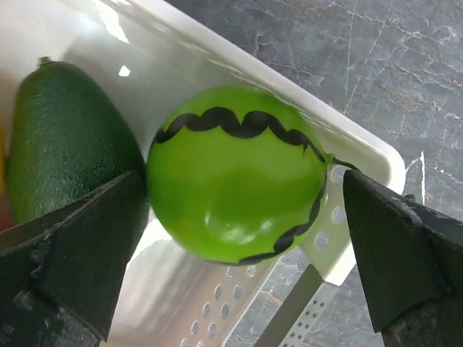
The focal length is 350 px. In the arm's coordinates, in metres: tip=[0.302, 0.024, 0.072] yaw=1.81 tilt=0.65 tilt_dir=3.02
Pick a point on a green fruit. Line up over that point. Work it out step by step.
Green fruit: pixel (238, 163)
Spot straight below the gripper: (239, 177)
Gap right in the picture ≈ -0.005 m
Gap up in the picture ≈ 0.014 m
Picture right, in the arm's axes = (cos(yaw), sin(yaw)) = (cos(1.81), sin(1.81)) = (-0.237, 0.972)
Picture up, in the arm's axes = (-sin(yaw), cos(yaw)) = (-0.972, -0.237)
Move = gap right * picture right + gap up * picture up = -0.005 * (-0.237, 0.972) + 0.014 * (-0.972, -0.237) = (-0.012, -0.008) m
Target = tip + move = (0.302, 0.024) + (-0.012, -0.008) = (0.290, 0.016) m
Distance to move = sqrt((-0.012)^2 + (-0.008)^2) = 0.014 m
Lined up to begin with (within 0.02 m)? 0.014 < 0.02, so yes
